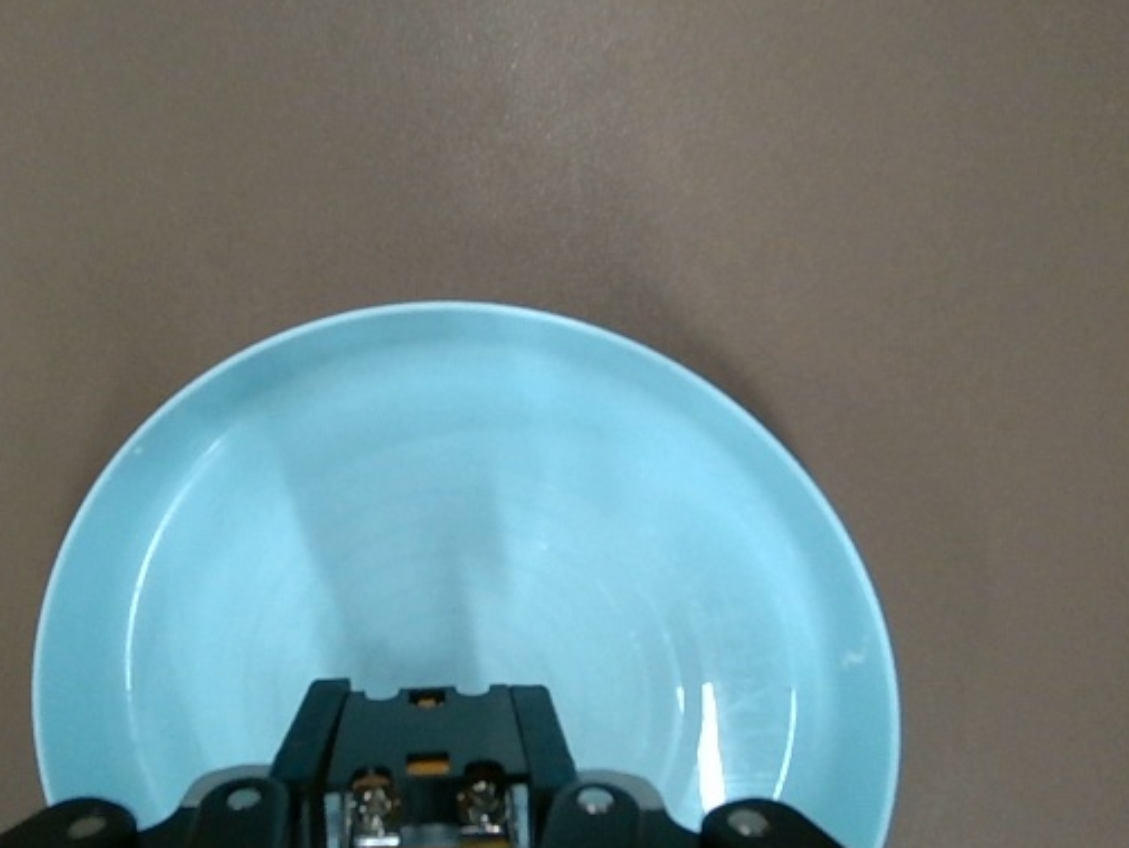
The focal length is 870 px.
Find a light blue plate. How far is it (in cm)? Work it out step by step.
Pixel: (430, 493)
Edges: (63, 550), (873, 592)
Apparent span = sqrt((873 - 63)**2 + (592 - 550)**2) = 811 px
Actual span ~ 16.9 cm
Depth = focal length * actual span / apparent span = 870 * 16.9 / 811 = 18.1 cm
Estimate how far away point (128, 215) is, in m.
0.193
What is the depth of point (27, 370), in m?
0.200
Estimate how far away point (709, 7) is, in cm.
17.7
